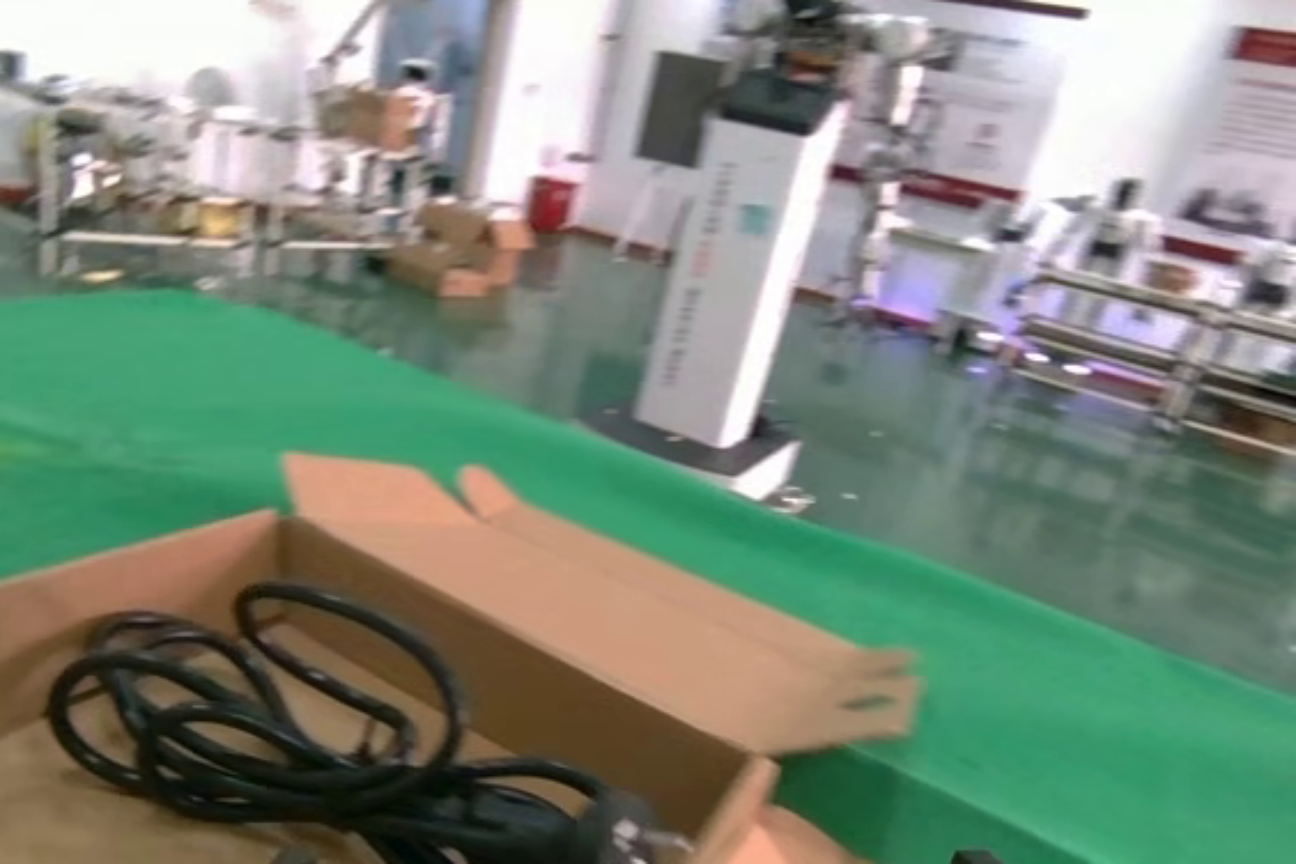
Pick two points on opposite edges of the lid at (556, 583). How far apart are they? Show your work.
Physical span ≈ 30.7 cm
Edge pixels: (285, 465), (900, 734)
Span in the image = sqrt((900 - 285)^2 + (734 - 465)^2) = 671 px
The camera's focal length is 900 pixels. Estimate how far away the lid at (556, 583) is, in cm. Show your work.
Distance = focal length * physical span / span in the image = 900 * 30.7 / 671 = 41.2 cm
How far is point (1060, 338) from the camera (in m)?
5.30
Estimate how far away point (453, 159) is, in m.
5.84
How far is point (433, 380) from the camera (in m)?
0.83
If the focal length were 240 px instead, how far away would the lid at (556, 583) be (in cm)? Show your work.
Distance = focal length * physical span / span in the image = 240 * 30.7 / 671 = 11.0 cm
